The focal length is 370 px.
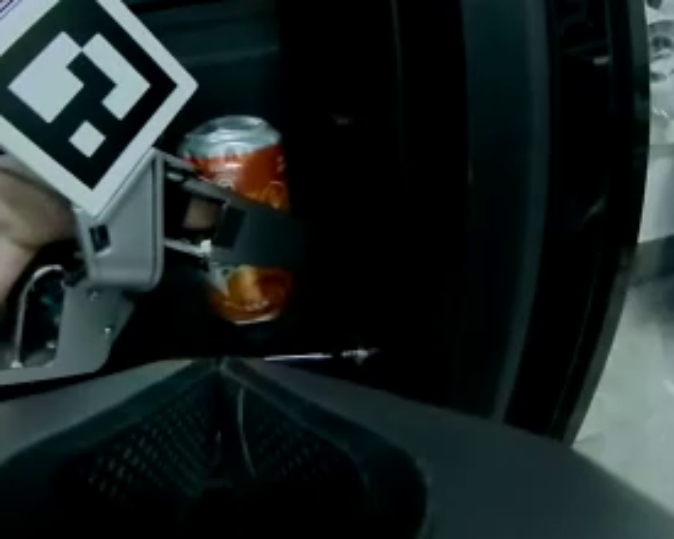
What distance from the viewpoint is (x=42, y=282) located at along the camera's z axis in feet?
0.393

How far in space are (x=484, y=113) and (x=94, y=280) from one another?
0.415ft

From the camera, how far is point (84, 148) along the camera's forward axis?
0.092 metres

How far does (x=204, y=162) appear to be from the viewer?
0.181m

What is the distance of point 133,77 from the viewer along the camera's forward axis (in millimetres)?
99

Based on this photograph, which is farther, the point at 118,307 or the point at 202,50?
the point at 202,50

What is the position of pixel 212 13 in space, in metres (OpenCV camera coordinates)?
(-0.122, -0.272, 0.317)

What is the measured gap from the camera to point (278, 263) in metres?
0.189

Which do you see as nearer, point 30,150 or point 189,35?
point 30,150

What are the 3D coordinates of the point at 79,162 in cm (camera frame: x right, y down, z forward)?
(-7.8, -3.1, 9.2)

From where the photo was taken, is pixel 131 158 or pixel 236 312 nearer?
pixel 131 158

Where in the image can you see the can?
(236,180)

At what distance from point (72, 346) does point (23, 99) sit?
10.5 centimetres

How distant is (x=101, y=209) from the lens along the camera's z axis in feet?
0.335

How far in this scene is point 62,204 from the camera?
0.106 m

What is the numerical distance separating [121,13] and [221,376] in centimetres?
12.2

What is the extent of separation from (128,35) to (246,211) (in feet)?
0.294

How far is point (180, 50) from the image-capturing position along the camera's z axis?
0.326 metres
